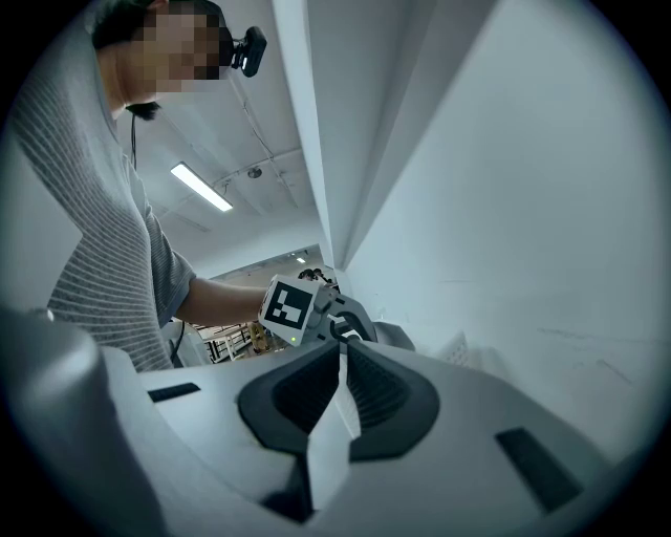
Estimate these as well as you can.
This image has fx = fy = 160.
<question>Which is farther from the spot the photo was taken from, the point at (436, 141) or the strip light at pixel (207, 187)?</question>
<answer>the strip light at pixel (207, 187)</answer>
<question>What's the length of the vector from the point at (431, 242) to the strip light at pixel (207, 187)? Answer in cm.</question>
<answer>281.4 cm</answer>
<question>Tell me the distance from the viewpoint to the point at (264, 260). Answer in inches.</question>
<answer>135.9 in</answer>
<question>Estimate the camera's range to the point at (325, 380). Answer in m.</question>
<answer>0.087 m</answer>
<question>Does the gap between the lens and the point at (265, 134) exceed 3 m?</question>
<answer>no</answer>
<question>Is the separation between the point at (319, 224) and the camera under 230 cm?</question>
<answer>no</answer>
